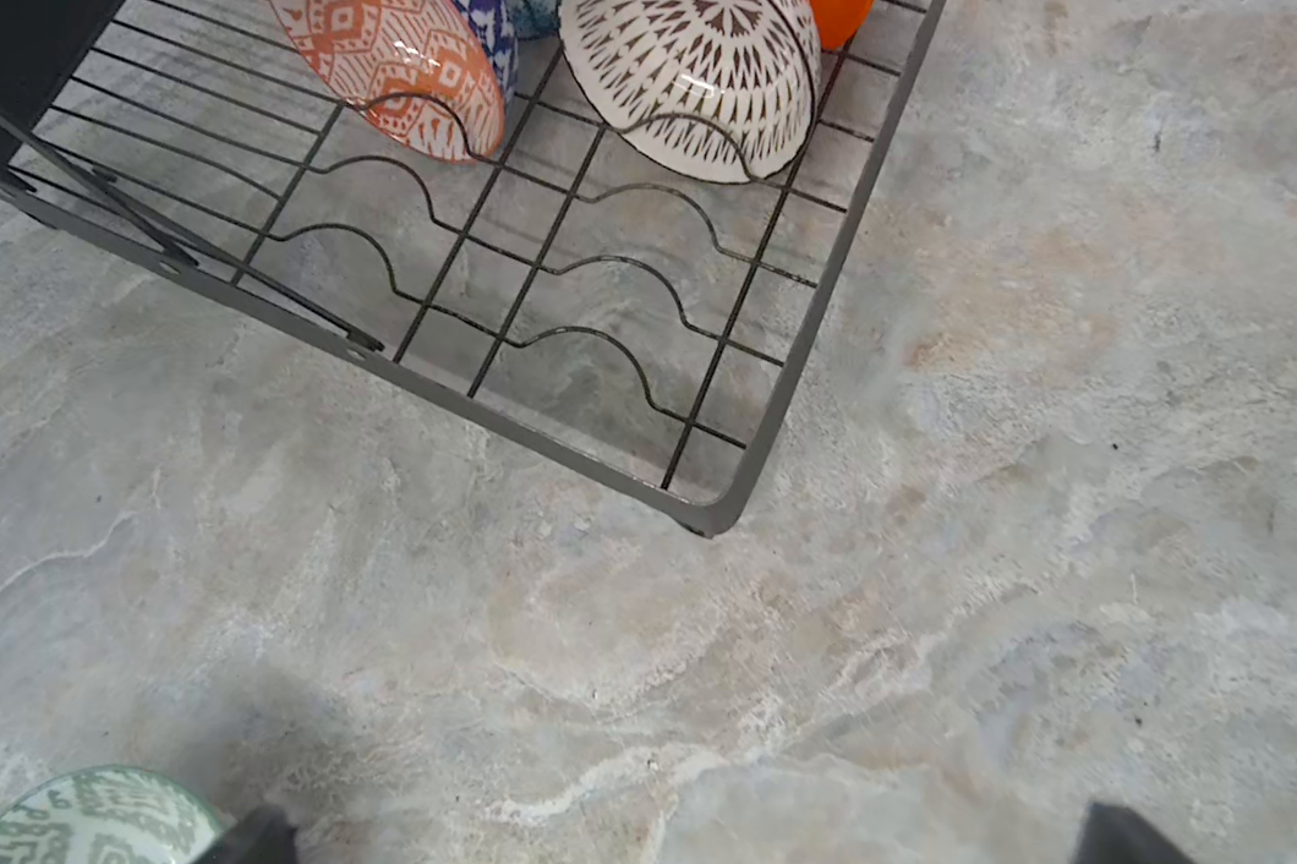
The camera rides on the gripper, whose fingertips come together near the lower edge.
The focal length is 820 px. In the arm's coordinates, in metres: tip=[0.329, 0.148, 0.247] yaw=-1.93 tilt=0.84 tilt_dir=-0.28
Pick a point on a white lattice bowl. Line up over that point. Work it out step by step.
White lattice bowl: at (683, 6)
Where the gripper would land: (735, 758)
Gap right in the picture ≈ -0.015 m
Gap up in the picture ≈ 0.286 m
Picture right, in the arm's axes = (cos(yaw), sin(yaw)) = (cos(-1.93), sin(-1.93)) = (-0.352, -0.936)
Picture up, in the arm's axes = (-sin(yaw), cos(yaw)) = (0.936, -0.352)
Move = gap right · picture right + gap up · picture up = -0.015 · (-0.352, -0.936) + 0.286 · (0.936, -0.352) = (0.273, -0.087) m
Goal = tip + move = (0.329, 0.148) + (0.273, -0.087) = (0.602, 0.061) m
Distance to move = √(0.273² + (-0.087)²) = 0.287 m
Lined up before the move (within 0.02 m)? 0.287 ≥ 0.02, so no
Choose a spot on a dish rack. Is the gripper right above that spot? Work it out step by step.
Dish rack: at (585, 297)
Where the gripper would land: (735, 758)
Gap right in the picture ≈ -0.064 m
Gap up in the picture ≈ 0.182 m
Picture right, in the arm's axes = (cos(yaw), sin(yaw)) = (cos(-1.93), sin(-1.93)) = (-0.352, -0.936)
Picture up, in the arm's axes = (-sin(yaw), cos(yaw)) = (0.936, -0.352)
Move = gap right · picture right + gap up · picture up = -0.064 · (-0.352, -0.936) + 0.182 · (0.936, -0.352) = (0.193, -0.004) m
Goal = tip + move = (0.329, 0.148) + (0.193, -0.004) = (0.522, 0.144) m
Distance to move = √(0.193² + (-0.004)²) = 0.193 m
Lined up (within 0.02 m)? 0.193 ≥ 0.02, so no
